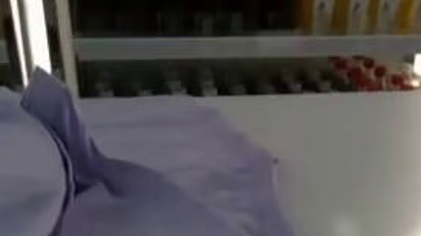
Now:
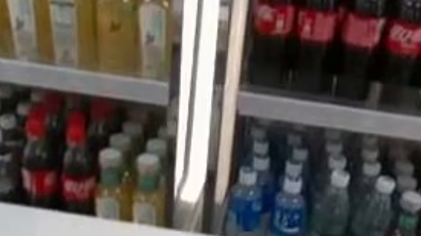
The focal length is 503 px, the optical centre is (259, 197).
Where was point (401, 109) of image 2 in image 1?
[223, 32]
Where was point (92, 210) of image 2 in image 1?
out of view
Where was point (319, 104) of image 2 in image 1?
[150, 38]
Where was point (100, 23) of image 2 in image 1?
out of view
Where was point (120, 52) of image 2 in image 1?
out of view
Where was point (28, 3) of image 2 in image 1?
out of view
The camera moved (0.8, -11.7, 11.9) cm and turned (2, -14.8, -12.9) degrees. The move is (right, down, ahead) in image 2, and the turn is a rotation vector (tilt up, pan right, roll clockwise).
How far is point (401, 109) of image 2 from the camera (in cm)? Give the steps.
In image 1: (223, 32)
Lens distortion: small
Corrected for the turn = (223, 32) rotated by (-2, 14.8, 12.9) degrees = (389, 58)
Disparity in y = 58 - 109 = -51 px
Pixels from centre = 58 - 197 = -139 px
Depth = (focal length · move down - pixels from centre · move ahead) / disparity = (503 · (-11.7) - (-139) · 11.9) / (-51) = (-5885.1 - (-1654.1)) / (-51) = -4231 / (-51) = 83.0 cm
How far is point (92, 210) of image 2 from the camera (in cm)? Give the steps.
In image 1: out of view, so can't triangulate
Estimated depth ≈ 97.2 cm
